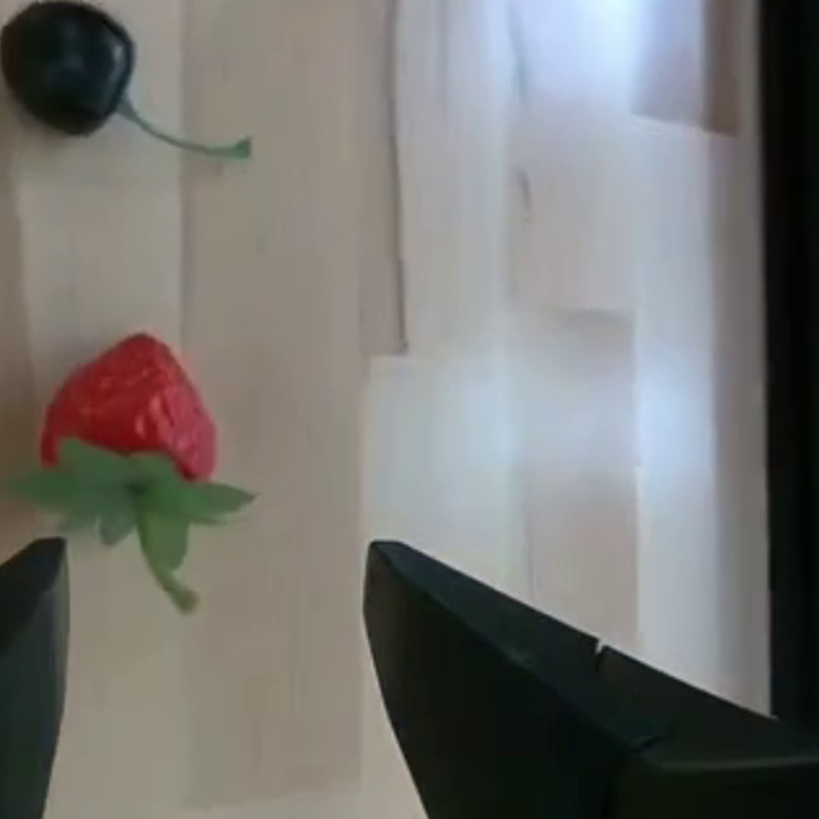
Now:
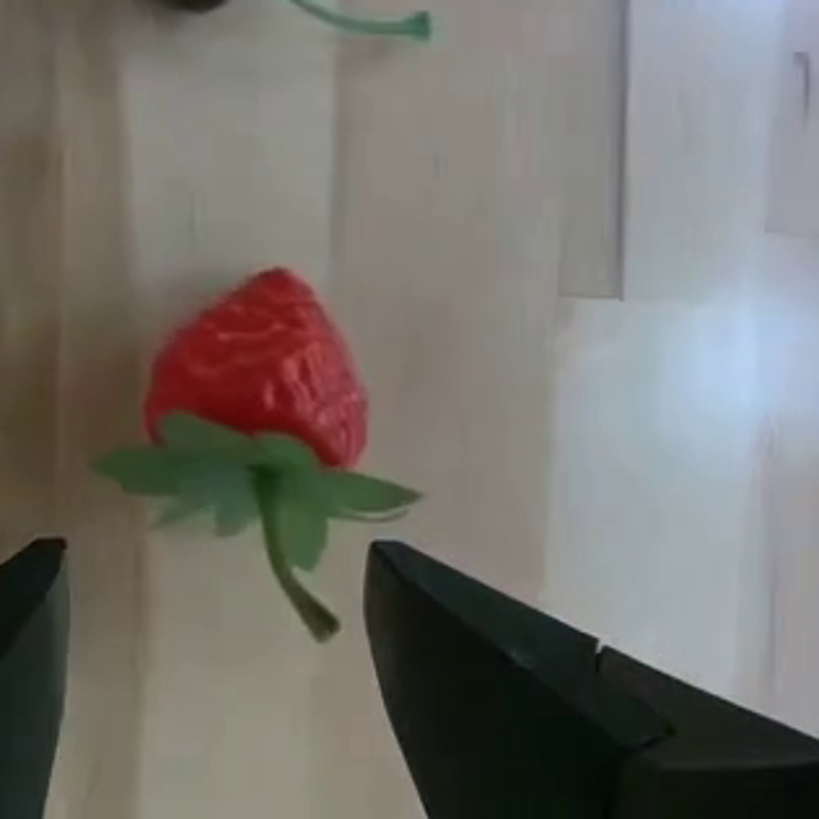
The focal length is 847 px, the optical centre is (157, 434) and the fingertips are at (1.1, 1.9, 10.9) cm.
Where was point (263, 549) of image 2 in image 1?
[140, 550]
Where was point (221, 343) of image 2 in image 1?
[102, 388]
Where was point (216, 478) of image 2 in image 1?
[99, 494]
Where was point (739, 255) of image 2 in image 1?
[491, 322]
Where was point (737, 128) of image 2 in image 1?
[481, 226]
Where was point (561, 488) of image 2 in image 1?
[370, 501]
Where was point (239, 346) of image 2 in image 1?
[116, 390]
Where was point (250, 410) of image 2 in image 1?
[126, 437]
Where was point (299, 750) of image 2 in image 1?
[178, 721]
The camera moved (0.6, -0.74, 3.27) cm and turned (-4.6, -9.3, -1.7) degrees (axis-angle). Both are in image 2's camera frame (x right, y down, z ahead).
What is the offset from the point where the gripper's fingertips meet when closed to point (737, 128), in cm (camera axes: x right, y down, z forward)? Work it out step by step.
In image 1: (481, 226)
Lens distortion: small
Without the rotation = (481, 226) rotated by (4.6, 9.3, 1.7) degrees = (669, 145)
Shift in x = 669 - 737 = -68 px
Pixels from centre = 669 - 157 = 512 px
Depth = (focal length · move right - pixels from centre · move ahead) / shift = (847 · 0.6 - 512 · 3.27) / (-68) = (508.2 - 1674.24) / (-68) = -1166.04 / (-68) = 17.1 cm
Right of the camera ≈ 11.9 cm
Down from the camera ≈ -6.3 cm
Offset = (right, down, depth) - fingertips = (11.9, -6.3, 17.1) - (1.1, 1.9, 10.9) = (10.8, -8.2, 6.2) cm
Between the fingers? no
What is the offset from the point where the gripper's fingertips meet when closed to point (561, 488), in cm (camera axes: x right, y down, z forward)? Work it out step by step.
In image 1: (370, 501)
Lens distortion: small
Without the rotation = (370, 501) rotated by (4.6, 9.3, 1.7) degrees = (522, 443)
Shift in y = 443 - 488 = -45 px
Pixels from centre = 443 - 434 = 9 px
Depth = (focal length · move down - pixels from centre · move ahead) / shift = (847 · (-0.74) - 9 · 3.27) / (-45) = (-626.78 - 29.43) / (-45) = -656.21 / (-45) = 14.6 cm
Right of the camera = (x - centre x) · depth / focal length = (561 - 157) · 14.6 / 847 = 7.0 cm
Down from the camera = (y - centre y) · depth / focal length = (488 - 434) · 14.6 / 847 = 0.9 cm
Offset = (right, down, depth) - fingertips = (7.0, 0.9, 14.6) - (1.1, 1.9, 10.9) = (5.9, -1.0, 3.7) cm
Between the fingers? no
